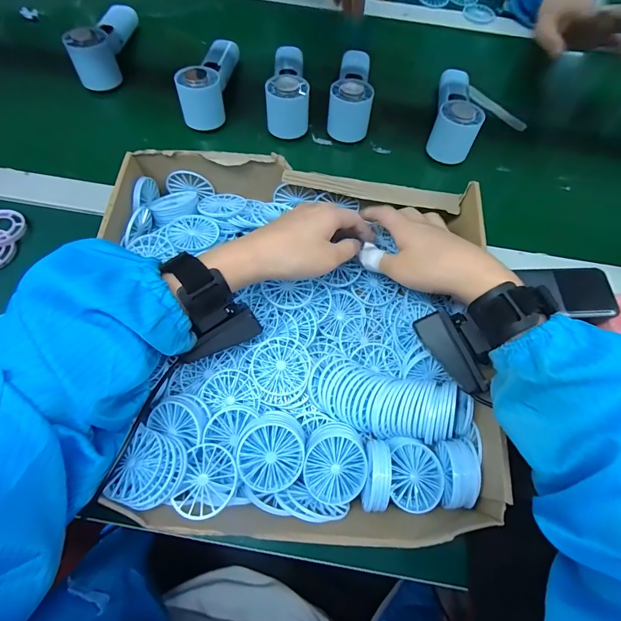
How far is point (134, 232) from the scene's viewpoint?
353mm

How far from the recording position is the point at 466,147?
0.458m

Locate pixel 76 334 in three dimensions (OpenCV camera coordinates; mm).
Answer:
(-147, 15, 225)

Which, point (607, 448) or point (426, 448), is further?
point (426, 448)

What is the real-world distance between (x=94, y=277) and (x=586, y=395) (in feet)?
1.028

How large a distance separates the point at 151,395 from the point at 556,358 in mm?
286

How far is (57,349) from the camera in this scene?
8.66 inches

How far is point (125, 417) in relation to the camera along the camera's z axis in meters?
0.255

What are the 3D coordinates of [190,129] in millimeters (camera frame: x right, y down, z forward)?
(-162, -245, 484)

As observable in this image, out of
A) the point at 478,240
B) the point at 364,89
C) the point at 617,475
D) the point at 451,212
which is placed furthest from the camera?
the point at 364,89

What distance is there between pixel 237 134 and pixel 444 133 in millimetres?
273

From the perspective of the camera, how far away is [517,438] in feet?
0.766

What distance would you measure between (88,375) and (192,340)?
0.074 meters

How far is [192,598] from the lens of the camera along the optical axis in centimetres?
36.8

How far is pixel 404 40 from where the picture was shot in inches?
27.20

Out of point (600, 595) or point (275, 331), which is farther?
point (275, 331)

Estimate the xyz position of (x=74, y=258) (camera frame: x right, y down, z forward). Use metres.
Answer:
(-0.150, -0.033, 0.228)

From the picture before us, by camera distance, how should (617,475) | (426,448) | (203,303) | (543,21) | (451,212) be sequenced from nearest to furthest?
(617,475) → (203,303) → (426,448) → (451,212) → (543,21)

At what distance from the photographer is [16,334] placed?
0.723 ft

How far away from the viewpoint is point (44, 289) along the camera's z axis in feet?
0.702

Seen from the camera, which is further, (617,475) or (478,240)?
(478,240)

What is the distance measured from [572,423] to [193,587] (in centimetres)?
39.6
